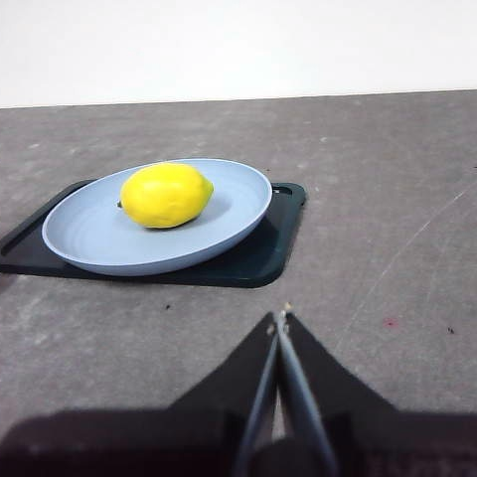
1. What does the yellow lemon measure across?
approx. 0.078 m
